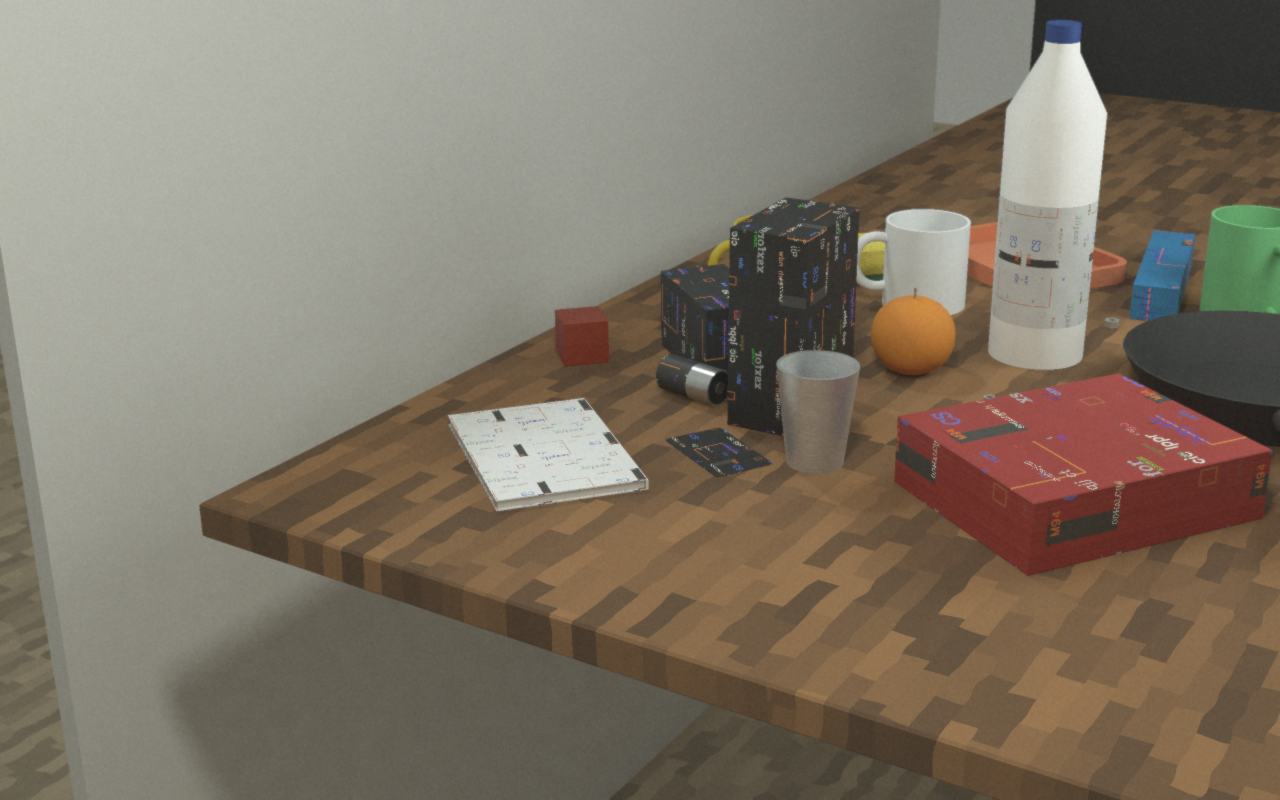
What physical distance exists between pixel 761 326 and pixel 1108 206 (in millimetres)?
853

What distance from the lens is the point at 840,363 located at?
1348 mm

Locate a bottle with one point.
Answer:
(1048,209)

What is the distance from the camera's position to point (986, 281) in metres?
1.781

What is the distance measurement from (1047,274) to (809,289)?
0.283m

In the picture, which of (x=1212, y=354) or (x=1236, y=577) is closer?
(x=1236, y=577)

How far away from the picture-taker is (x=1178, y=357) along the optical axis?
1542 millimetres

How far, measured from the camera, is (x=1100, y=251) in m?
1.823

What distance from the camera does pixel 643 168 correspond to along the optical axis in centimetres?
210.0

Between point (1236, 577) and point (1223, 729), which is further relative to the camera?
point (1236, 577)

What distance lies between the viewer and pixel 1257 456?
1229 millimetres

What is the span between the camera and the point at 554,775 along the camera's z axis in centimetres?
221.2

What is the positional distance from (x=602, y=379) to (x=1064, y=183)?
17.71 inches

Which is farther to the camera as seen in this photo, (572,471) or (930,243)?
(930,243)

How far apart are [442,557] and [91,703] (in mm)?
471

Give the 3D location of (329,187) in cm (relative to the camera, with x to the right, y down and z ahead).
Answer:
(-30.1, -20.6, 161.6)

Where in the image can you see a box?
(1162, 275)

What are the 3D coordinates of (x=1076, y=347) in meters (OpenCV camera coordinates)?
(0.407, -0.049, 1.552)

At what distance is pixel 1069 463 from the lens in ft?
3.982
